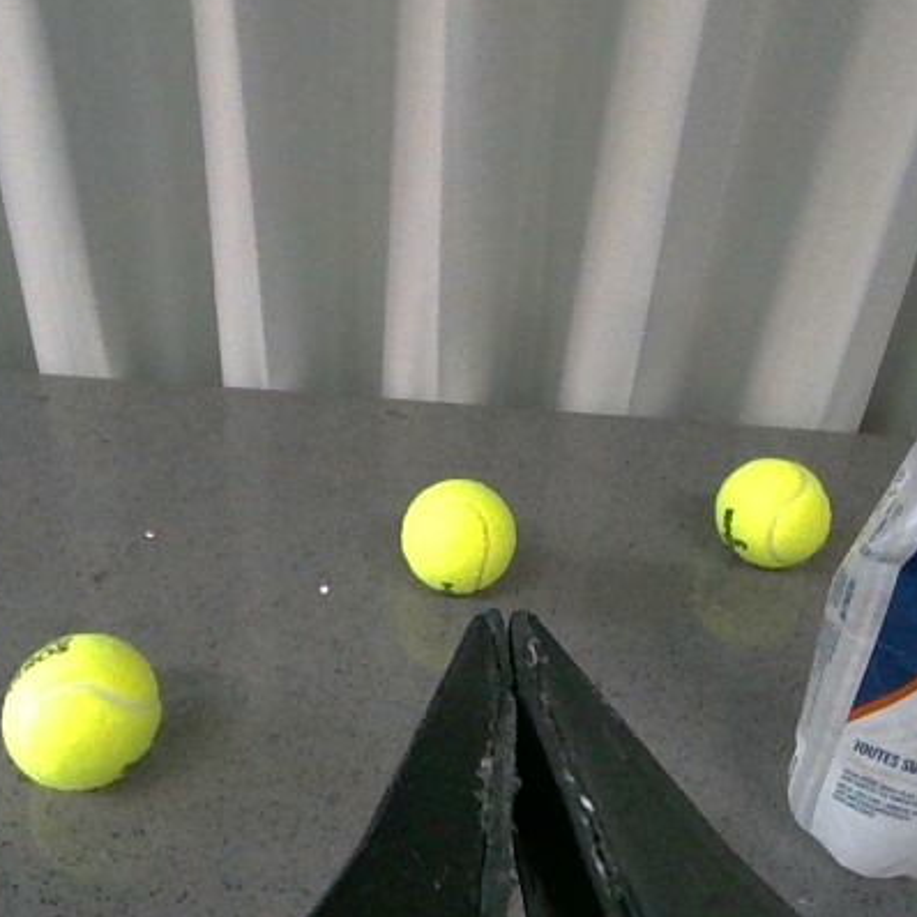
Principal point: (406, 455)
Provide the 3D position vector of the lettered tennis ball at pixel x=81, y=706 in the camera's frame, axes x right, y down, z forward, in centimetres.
(-13.8, 10.6, 38.9)

